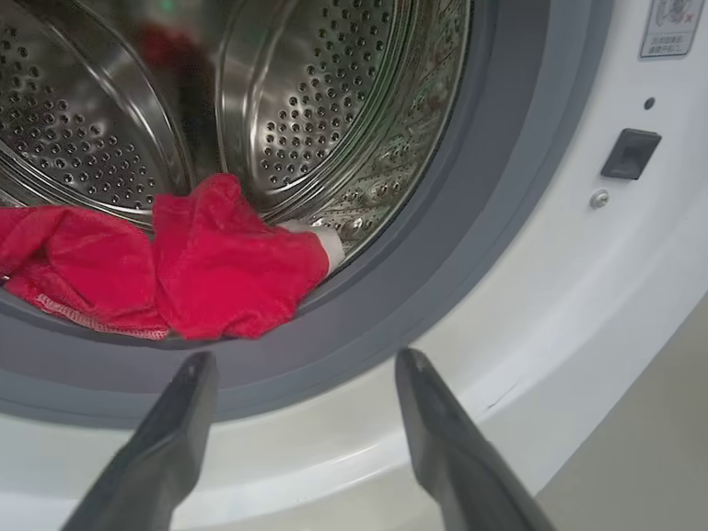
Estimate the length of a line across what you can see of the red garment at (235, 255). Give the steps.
Physical size ≈ 10.3 cm
Edge pixels: (156, 258), (327, 253)
Size in pixels = √((327 - 156)² + (258 - 253)²) = 171 px
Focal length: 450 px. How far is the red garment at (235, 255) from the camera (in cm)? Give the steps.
Depth = focal length × physical size / size in pixels = 450 × 10.3 / 171 = 27.1 cm
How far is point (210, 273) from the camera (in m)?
0.27
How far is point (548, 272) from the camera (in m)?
0.23
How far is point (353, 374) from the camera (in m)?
0.25
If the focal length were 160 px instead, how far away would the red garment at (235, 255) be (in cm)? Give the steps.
Depth = focal length × physical size / size in pixels = 160 × 10.3 / 171 = 9.6 cm
